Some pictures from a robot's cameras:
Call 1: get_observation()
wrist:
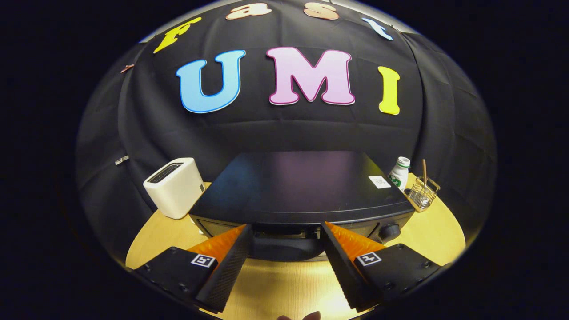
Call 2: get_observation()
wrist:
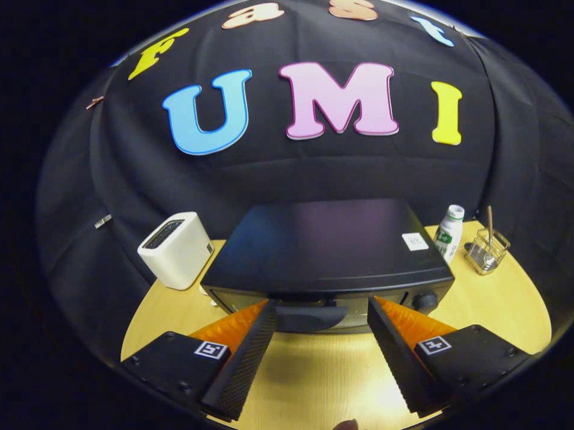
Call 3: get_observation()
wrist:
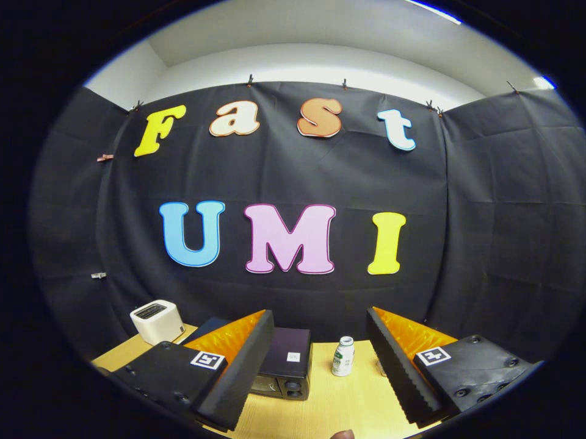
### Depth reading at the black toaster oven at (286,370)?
Roughly 12.2 inches

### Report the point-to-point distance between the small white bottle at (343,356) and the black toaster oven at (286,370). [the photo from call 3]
Roughly 7.8 inches

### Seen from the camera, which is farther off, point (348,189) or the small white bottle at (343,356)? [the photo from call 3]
Point (348,189)

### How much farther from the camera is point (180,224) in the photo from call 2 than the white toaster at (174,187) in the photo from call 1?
5.7 inches

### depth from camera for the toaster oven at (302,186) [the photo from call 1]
Roughly 8.3 inches

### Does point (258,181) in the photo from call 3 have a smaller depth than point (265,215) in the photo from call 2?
No

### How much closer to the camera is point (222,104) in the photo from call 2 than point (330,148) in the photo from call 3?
11.8 inches

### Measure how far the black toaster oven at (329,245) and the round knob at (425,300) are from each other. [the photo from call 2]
Roughly 5.8 inches

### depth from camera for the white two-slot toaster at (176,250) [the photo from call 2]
Roughly 17.1 inches

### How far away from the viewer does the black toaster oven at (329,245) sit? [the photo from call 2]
Roughly 9.8 inches

